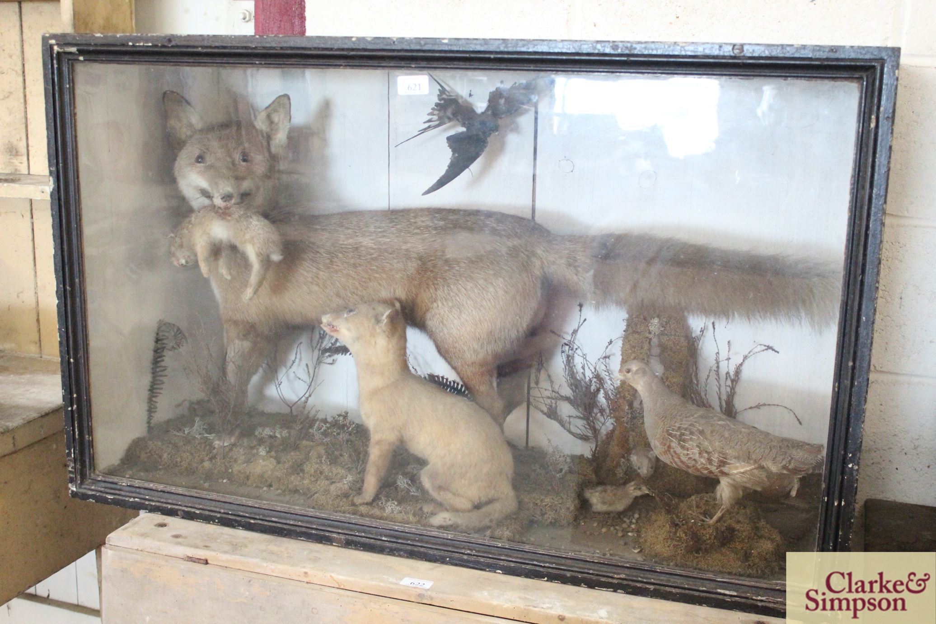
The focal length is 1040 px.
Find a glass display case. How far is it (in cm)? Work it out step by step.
Pixel: (478, 296)
Edge pixels: (59, 257), (865, 329)
Apparent span = √((865 - 59)² + (329 - 257)²) = 809 px
Real span ≈ 111.8 cm
Depth = focal length · real span / apparent span = 1040 · 111.8 / 809 = 143.7 cm
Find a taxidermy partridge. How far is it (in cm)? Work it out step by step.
Pixel: (718, 443)
Edge pixels: (619, 375), (798, 484)
Apparent span = √((798 - 619)² + (484 - 375)²) = 210 px
Real span ≈ 27.8 cm
Depth = focal length · real span / apparent span = 1040 · 27.8 / 210 = 137.7 cm
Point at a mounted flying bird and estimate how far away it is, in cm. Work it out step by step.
Pixel: (475, 121)
Edge pixels: (423, 192), (550, 78)
Apparent span = √((550 - 423)² + (192 - 78)²) = 171 px
Real span ≈ 22.9 cm
Depth = focal length · real span / apparent span = 1040 · 22.9 / 171 = 139.3 cm
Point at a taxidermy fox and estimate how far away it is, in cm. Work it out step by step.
Pixel: (459, 267)
Edge pixels: (183, 188), (833, 309)
Apparent span = √((833 - 183)² + (309 - 188)²) = 661 px
Real span ≈ 91.8 cm
Depth = focal length · real span / apparent span = 1040 · 91.8 / 661 = 144.4 cm
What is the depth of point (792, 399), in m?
1.36
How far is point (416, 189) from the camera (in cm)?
144.7
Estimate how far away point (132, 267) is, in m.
1.58
